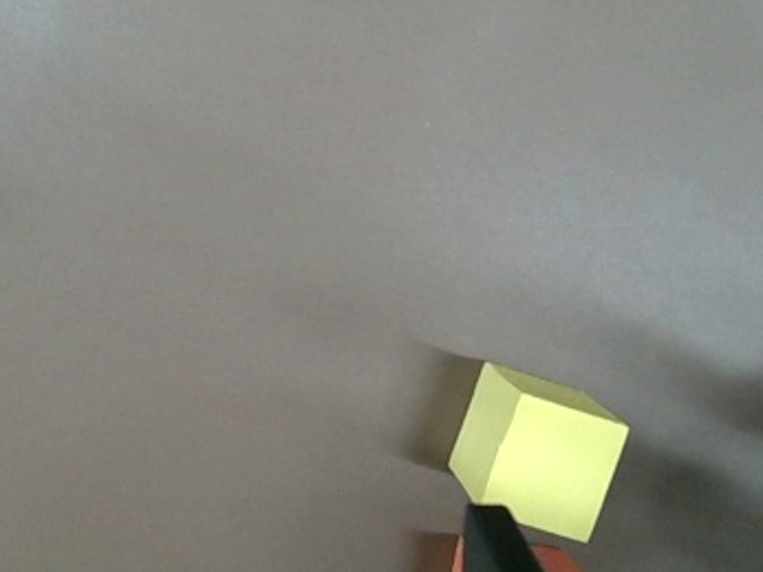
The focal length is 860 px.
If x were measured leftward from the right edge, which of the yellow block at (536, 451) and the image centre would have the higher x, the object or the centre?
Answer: The centre.
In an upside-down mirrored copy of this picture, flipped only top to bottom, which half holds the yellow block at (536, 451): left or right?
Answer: Right.
